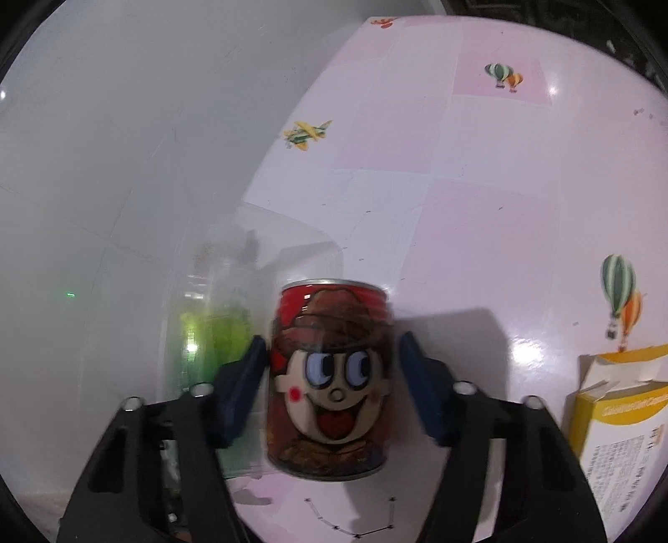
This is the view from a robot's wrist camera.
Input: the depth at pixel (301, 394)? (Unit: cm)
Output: about 9.7 cm
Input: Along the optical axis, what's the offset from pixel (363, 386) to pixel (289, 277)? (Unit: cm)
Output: about 10.9 cm
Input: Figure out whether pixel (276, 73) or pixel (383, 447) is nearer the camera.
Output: pixel (383, 447)
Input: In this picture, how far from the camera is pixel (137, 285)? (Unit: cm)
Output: about 24.3 cm
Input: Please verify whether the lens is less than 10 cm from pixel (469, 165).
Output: no
